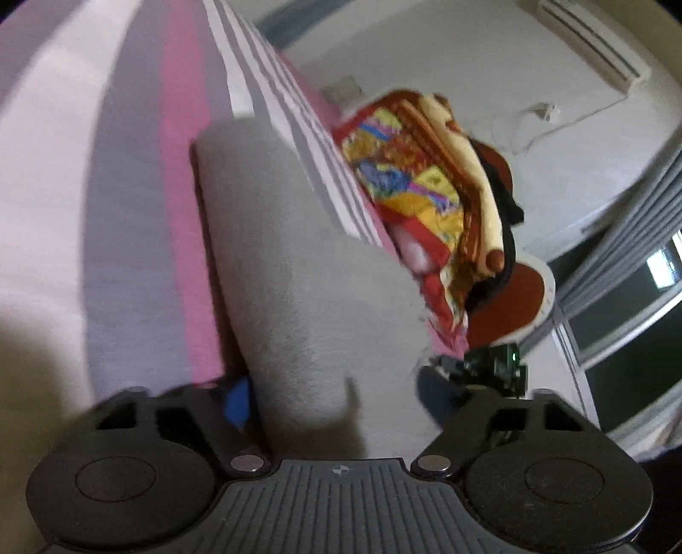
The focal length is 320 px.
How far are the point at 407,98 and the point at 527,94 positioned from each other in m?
0.691

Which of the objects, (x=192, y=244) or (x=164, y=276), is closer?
(x=164, y=276)

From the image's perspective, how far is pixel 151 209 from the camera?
122 mm

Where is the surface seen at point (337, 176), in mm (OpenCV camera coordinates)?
(-2, -222, 575)

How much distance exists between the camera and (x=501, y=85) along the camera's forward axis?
1.265 m

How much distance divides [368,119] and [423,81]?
907 mm

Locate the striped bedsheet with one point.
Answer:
[106, 191]

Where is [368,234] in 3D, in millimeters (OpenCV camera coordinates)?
(55, -108, 573)

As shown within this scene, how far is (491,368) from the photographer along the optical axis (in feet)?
1.193

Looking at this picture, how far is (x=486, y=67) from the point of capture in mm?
1299

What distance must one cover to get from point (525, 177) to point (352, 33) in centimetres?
154.0

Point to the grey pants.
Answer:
(298, 264)

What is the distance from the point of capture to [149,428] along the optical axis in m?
0.063

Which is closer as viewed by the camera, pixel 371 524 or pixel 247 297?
pixel 371 524

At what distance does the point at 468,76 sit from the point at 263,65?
1.397m

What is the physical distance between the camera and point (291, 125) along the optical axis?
44.8 cm

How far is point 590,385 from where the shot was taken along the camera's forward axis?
3.514 ft

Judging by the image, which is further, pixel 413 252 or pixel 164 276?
pixel 413 252

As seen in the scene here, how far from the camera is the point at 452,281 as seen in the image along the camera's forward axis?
35.05 inches
